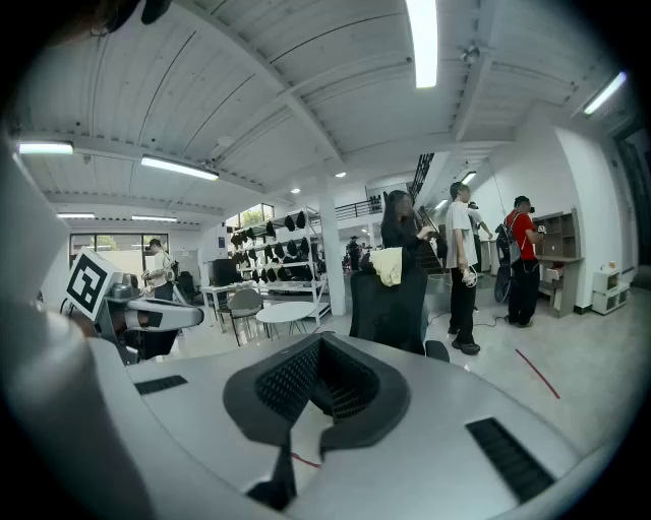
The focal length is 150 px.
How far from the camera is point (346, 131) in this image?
1.919 metres

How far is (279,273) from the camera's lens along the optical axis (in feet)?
8.298

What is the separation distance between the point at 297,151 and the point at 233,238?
2235mm

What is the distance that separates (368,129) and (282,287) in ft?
9.645

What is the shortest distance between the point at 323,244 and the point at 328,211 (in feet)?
1.967

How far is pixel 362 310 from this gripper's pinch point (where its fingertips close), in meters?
0.997

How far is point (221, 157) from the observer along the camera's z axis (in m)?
2.000

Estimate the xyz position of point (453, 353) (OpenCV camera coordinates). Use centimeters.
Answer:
(134.7, 100.0, 119.5)

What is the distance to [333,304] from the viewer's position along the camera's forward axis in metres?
2.785

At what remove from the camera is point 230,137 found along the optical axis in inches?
54.06

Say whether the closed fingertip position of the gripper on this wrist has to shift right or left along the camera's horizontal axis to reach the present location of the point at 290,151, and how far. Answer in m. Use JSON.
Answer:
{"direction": "left", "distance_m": 0.603}

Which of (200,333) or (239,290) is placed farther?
(200,333)

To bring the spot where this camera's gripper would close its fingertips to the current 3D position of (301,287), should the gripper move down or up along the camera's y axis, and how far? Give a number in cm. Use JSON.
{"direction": "down", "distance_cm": 40.5}

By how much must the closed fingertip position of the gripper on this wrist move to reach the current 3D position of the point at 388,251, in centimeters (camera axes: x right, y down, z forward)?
(44.7, -11.2, 93.6)

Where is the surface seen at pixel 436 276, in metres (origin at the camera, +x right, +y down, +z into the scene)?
(2.900, 0.446, 3.499)

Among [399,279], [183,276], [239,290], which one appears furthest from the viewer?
[183,276]

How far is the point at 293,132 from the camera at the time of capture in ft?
6.042

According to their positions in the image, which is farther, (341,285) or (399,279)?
(341,285)

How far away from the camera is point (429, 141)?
1863 millimetres

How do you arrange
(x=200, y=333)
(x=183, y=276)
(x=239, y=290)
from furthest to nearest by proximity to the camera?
1. (x=183, y=276)
2. (x=200, y=333)
3. (x=239, y=290)

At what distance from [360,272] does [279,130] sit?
7.326 ft

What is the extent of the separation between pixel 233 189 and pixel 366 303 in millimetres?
3853

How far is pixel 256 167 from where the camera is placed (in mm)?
2556

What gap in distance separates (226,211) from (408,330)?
17.430ft

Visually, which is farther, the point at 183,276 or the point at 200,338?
the point at 183,276

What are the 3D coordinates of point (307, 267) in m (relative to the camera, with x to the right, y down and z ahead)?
(-0.282, 0.123, 2.367)

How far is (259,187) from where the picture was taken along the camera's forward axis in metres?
3.281
